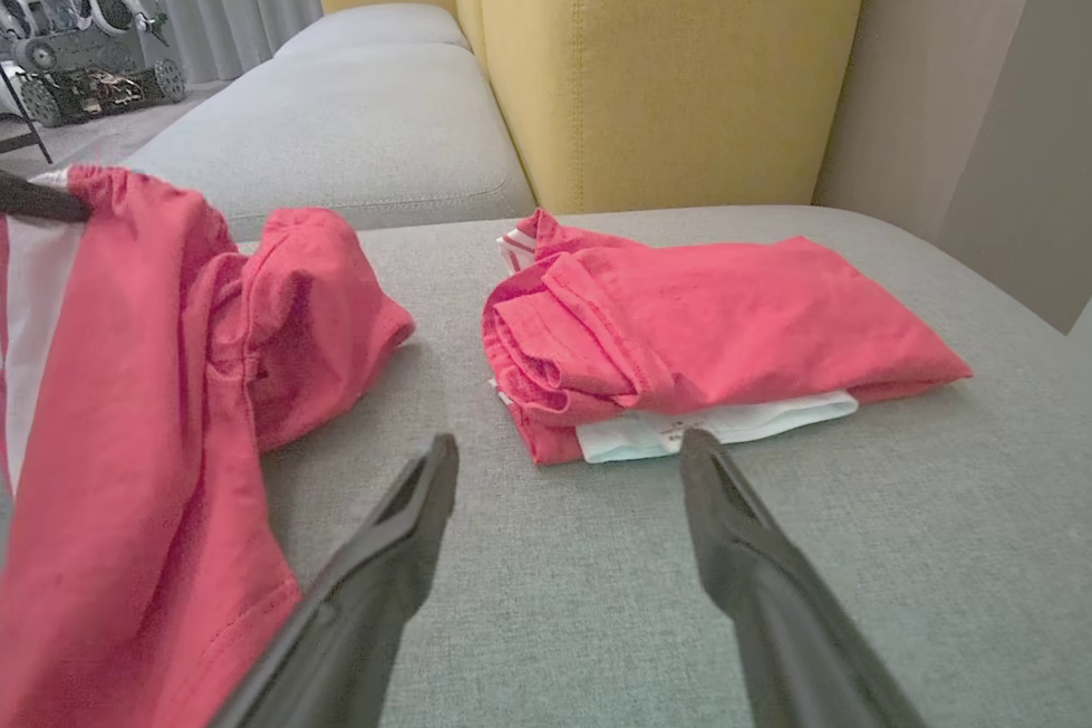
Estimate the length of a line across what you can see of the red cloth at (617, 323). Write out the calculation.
Physical size ≈ 21.0 cm
Endpoints: (484, 349), (863, 276)
Size in the image = √((863 − 484)² + (349 − 276)²) = 386 px
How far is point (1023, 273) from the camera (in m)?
0.558
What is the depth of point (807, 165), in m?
0.610
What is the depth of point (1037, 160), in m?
0.474
